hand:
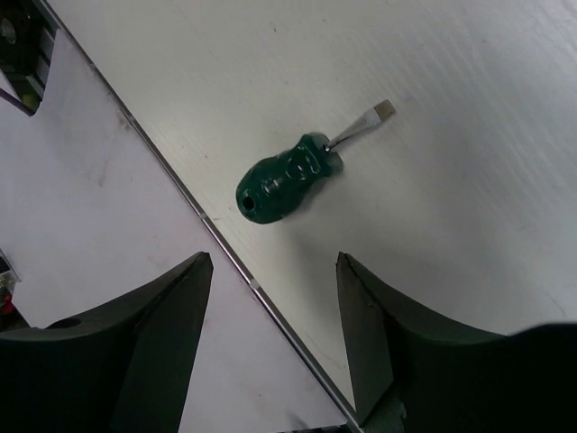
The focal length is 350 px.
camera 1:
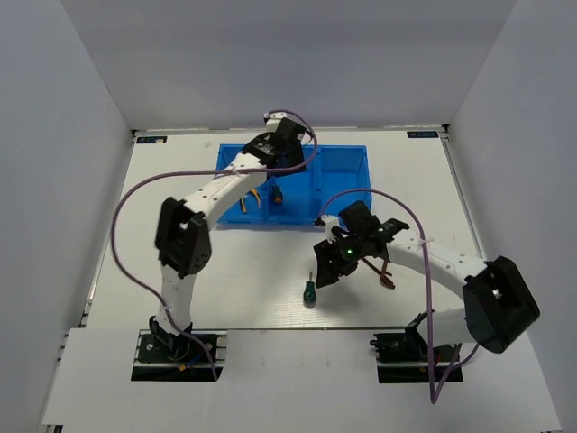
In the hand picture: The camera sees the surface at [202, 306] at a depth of 138 millimeters.
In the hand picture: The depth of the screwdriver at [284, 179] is 180 millimeters.
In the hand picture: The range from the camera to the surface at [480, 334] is 72 millimeters.
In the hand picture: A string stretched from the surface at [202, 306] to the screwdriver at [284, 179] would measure 76 millimeters.
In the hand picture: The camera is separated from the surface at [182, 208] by 275 millimeters.
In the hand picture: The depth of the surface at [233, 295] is 279 millimeters.
